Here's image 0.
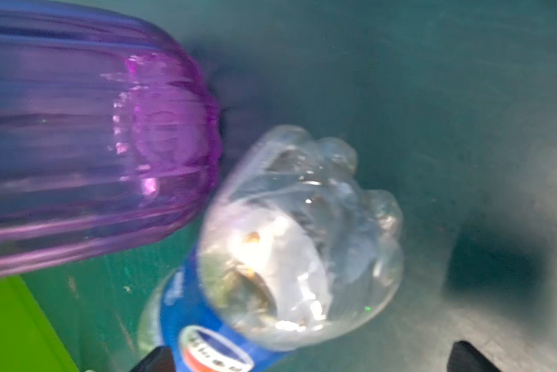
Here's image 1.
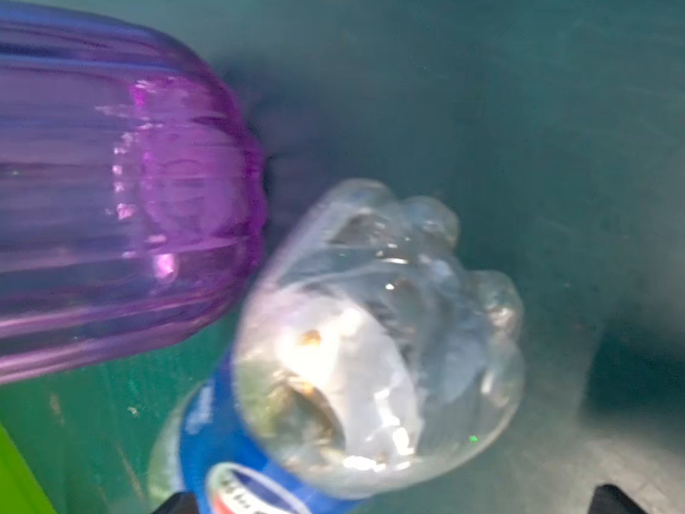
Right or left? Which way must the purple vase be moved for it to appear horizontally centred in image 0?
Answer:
right
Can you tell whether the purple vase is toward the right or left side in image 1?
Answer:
left
